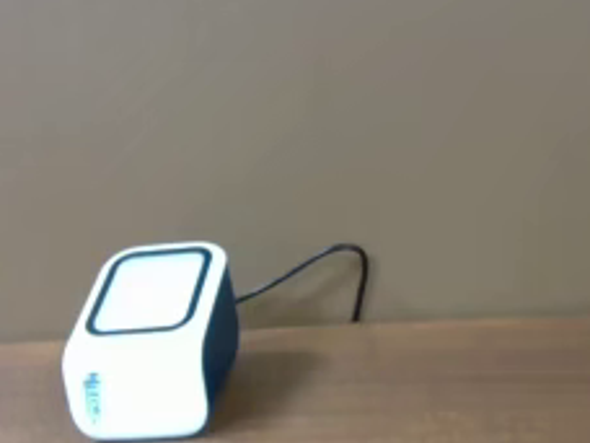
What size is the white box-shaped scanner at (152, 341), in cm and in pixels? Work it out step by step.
Physical size ~ 10.4 cm
Endpoints: (68, 341), (236, 341)
Apparent size = 236 - 68 = 168 px
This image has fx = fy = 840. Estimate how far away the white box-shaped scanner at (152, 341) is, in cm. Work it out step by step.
Distance = focal length * physical size / apparent size = 840 * 10.4 / 168 = 52.0 cm
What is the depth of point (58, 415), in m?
0.56
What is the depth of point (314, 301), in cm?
64.7
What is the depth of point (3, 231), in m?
0.65
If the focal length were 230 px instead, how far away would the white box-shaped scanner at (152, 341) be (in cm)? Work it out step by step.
Distance = focal length * physical size / apparent size = 230 * 10.4 / 168 = 14.2 cm
